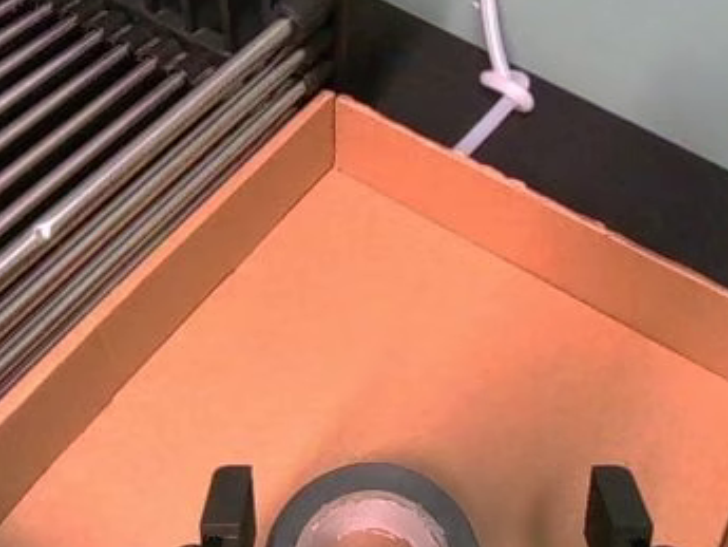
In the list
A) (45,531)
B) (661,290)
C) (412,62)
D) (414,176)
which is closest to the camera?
(45,531)

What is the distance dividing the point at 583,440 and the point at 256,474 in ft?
0.35

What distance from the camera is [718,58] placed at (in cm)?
32.4

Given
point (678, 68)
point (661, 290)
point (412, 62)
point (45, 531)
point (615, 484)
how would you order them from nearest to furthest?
point (615, 484) < point (45, 531) < point (661, 290) < point (678, 68) < point (412, 62)

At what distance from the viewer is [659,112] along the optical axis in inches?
14.12

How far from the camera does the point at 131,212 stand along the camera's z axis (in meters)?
0.25

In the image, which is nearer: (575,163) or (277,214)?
(277,214)

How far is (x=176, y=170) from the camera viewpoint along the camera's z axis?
0.26 metres

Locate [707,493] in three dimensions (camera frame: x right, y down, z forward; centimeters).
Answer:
(11.0, 7.0, 26.4)

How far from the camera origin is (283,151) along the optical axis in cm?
29.6

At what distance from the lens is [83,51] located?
364 mm

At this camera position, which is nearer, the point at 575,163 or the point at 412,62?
the point at 575,163

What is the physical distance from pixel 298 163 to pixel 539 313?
0.343 ft

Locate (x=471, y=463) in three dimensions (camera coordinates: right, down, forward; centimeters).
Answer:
(3.5, 6.1, 26.9)

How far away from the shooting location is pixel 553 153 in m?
0.35

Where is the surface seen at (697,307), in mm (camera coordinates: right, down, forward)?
(111, 11, 274)

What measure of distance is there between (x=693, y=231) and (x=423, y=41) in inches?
6.01

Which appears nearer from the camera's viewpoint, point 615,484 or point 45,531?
point 615,484

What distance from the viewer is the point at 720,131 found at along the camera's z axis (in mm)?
345

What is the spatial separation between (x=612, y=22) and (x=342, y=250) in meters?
0.15

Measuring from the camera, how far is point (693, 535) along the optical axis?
0.26m

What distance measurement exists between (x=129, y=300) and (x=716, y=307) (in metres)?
0.19
